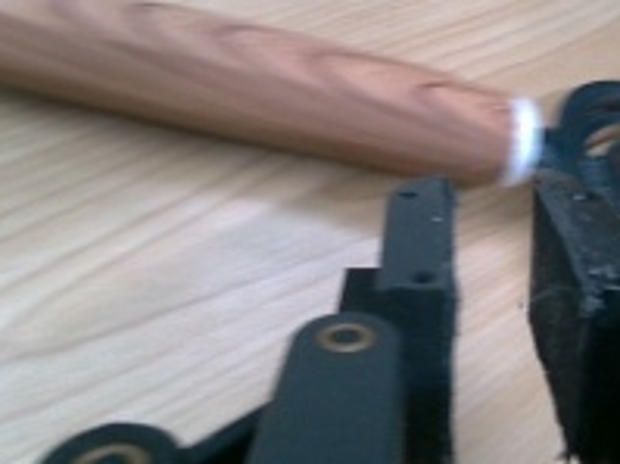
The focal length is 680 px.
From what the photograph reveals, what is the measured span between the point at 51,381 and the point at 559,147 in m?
0.10

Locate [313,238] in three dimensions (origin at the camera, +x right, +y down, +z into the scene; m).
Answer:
(0.001, 0.001, 0.126)

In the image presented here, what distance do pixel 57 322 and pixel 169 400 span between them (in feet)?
0.07

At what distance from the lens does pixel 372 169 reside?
0.13 metres

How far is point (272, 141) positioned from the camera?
0.407ft

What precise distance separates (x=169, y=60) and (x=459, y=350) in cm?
7.1

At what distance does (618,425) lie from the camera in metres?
0.07

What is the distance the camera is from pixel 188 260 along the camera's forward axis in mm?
118

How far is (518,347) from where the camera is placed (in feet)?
0.41

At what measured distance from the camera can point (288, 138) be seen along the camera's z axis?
0.12m

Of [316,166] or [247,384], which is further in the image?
[316,166]

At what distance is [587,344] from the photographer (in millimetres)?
70

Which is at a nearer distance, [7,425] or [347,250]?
[7,425]

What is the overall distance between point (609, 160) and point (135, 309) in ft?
0.33

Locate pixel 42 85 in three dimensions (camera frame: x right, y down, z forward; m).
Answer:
(-0.043, -0.024, 0.118)

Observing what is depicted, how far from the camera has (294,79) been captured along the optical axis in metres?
0.12
